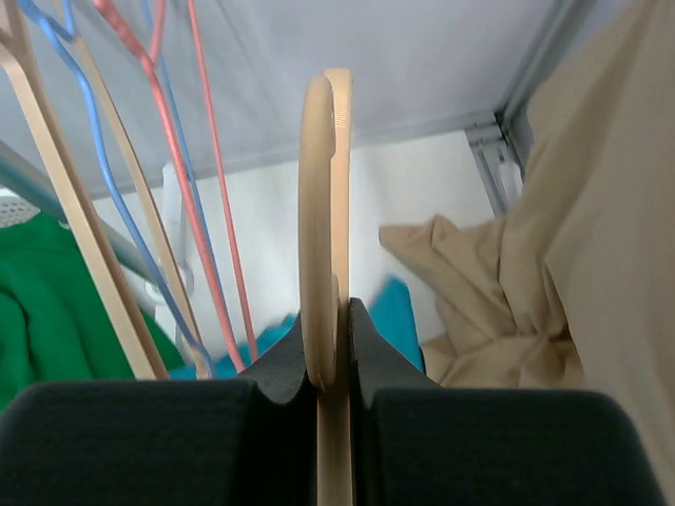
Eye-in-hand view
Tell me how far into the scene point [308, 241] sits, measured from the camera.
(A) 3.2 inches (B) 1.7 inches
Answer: A
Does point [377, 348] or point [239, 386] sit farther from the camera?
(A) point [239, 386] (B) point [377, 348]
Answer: B
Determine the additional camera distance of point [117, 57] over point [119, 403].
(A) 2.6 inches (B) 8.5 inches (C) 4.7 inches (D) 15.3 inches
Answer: D
